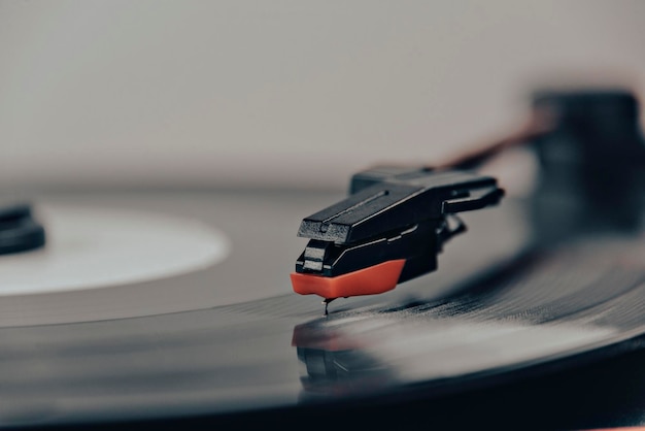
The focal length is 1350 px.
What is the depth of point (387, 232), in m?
0.236
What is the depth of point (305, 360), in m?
0.205
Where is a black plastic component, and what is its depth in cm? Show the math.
Location: (393, 221)
Edges: (296, 262), (496, 184)
Apparent span = sqrt((496 - 296)**2 + (262 - 184)**2) = 215 px
Actual span ~ 3.8 cm
Depth = focal length * actual span / apparent span = 1350 * 3.8 / 215 = 23.9 cm
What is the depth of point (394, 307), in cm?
23.0
